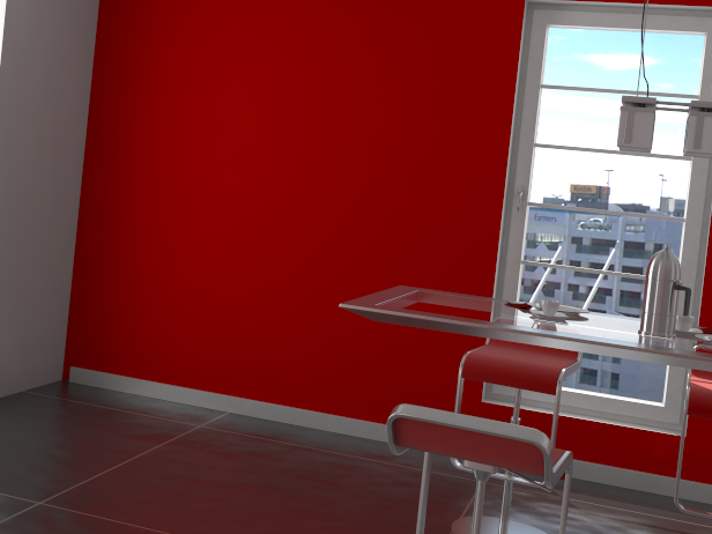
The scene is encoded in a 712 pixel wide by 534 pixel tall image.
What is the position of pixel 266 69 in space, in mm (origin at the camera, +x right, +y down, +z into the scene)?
(-502, -1105, 5673)

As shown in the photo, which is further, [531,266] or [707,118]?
[531,266]

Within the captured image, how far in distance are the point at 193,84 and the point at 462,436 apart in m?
3.78

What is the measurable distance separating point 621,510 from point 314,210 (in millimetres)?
2163

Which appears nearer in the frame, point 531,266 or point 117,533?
point 117,533

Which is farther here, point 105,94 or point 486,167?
point 105,94

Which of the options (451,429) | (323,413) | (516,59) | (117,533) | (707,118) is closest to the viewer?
(451,429)

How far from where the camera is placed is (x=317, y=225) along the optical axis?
5.64m

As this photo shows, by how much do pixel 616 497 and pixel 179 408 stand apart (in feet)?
7.75

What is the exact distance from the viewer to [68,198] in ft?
19.4

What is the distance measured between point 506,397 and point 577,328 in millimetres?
2367

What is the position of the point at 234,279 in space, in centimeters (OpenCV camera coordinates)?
(-69, 7, 579)

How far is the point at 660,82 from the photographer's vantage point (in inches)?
206

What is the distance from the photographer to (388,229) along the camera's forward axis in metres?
5.53

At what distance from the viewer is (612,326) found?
11.1 feet

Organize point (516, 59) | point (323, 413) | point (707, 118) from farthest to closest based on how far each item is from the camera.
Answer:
point (323, 413), point (516, 59), point (707, 118)

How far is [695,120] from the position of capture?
3.12 m

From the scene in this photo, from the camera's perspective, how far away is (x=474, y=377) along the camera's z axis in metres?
4.12

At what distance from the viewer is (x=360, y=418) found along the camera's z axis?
18.5 feet

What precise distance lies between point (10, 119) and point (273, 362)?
1.94 m

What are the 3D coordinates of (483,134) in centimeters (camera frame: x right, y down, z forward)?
(67, -69, 536)

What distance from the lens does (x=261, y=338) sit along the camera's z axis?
18.9 feet

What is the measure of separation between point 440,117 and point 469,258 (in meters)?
0.76
